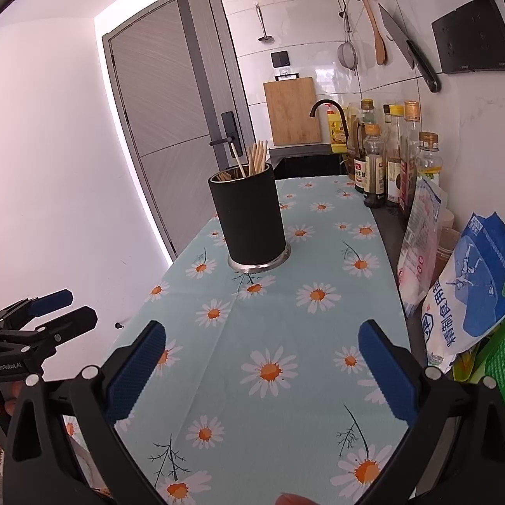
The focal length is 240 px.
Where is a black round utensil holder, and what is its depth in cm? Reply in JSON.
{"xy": [246, 204], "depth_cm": 35.1}
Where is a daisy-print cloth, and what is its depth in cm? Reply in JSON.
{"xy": [257, 398], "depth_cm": 22.3}
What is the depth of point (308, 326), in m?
0.291
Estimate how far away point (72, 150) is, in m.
1.004
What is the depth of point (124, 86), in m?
1.115
